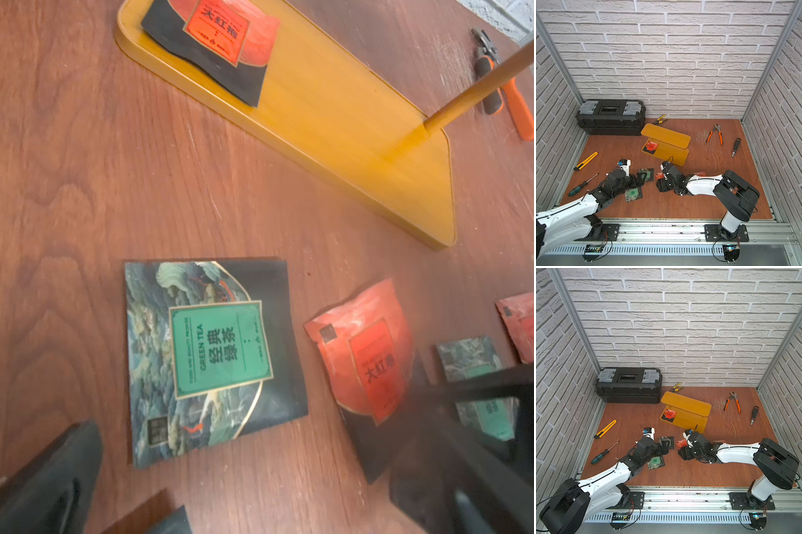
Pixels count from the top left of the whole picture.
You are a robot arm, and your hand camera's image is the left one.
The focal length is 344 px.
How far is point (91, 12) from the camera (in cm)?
20.2
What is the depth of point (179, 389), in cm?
15.4
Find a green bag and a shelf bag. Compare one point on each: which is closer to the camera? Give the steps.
Green bag: pixel (220, 362), depth ≈ 16.5 cm
Shelf bag: pixel (211, 27), depth ≈ 22.4 cm
Comparison: 16.5 < 22.4
Closer: green bag
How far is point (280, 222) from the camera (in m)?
0.219
